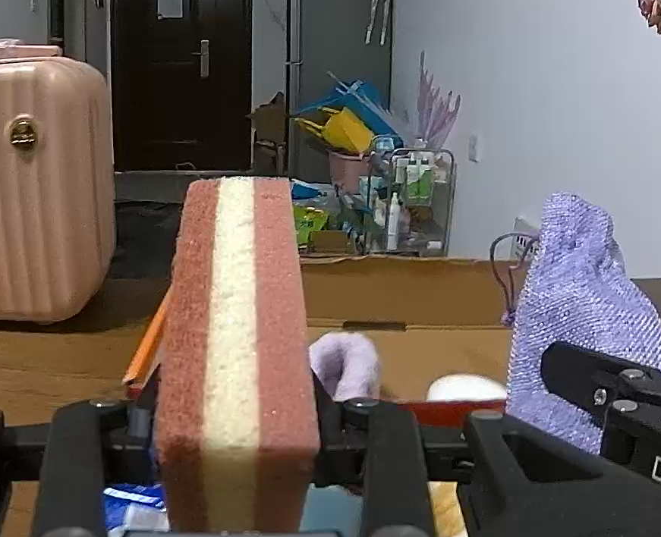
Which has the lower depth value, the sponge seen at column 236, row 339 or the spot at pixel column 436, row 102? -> It's the sponge seen at column 236, row 339.
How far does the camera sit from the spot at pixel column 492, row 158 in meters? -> Somewhere near 1.77 m.
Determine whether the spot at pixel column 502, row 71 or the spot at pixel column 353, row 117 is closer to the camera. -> The spot at pixel column 502, row 71, by the look of it.
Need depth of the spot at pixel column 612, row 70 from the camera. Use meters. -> The depth is 1.08 m.
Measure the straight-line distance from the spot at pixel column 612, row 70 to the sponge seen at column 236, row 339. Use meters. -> Straight line: 1.24 m.
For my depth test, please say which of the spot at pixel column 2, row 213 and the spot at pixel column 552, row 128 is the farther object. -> The spot at pixel column 552, row 128, I'd say.
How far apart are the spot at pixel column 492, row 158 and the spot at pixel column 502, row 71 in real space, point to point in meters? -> My estimate is 0.28 m.
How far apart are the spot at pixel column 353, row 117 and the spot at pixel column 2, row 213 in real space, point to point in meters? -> 2.36 m
